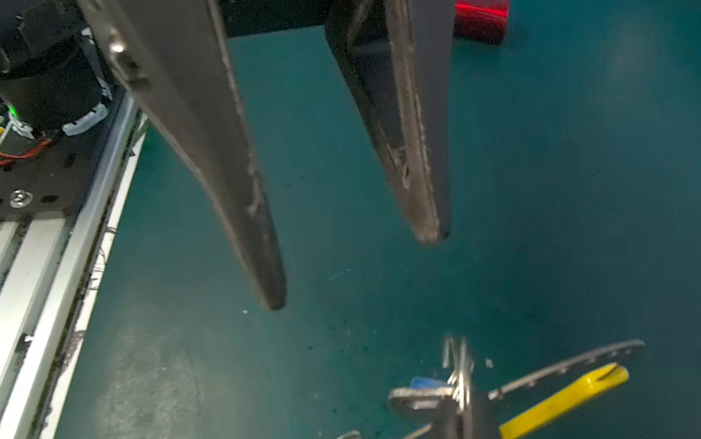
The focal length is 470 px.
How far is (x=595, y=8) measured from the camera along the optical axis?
56.7cm

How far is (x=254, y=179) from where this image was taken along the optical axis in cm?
10.9

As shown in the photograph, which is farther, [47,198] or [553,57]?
[553,57]

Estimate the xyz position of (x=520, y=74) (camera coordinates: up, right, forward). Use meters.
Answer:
(0.154, 0.194, 0.495)

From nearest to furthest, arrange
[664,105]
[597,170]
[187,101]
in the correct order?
1. [187,101]
2. [597,170]
3. [664,105]

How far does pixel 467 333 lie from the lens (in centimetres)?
34.2

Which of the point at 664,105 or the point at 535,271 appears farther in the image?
the point at 664,105

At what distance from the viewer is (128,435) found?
1.076 feet

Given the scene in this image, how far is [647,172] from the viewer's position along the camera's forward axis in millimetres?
411

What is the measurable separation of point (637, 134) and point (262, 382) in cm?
40.8

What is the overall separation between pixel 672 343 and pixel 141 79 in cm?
37.5

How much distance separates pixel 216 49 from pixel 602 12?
2.076 feet

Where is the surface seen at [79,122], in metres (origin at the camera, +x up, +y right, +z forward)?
(0.080, -0.222, 0.449)

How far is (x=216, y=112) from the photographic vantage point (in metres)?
0.104

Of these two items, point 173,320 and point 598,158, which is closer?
point 173,320

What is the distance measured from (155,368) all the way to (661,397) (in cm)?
34.0

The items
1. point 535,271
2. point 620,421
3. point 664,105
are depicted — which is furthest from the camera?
point 664,105

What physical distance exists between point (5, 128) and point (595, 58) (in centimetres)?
58.9

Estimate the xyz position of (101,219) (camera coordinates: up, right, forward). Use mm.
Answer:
(4, -191, 428)

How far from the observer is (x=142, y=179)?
17.16 inches

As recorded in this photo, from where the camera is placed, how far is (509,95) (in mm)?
476

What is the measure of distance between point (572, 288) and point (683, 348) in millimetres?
88

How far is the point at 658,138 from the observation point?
43.5 centimetres
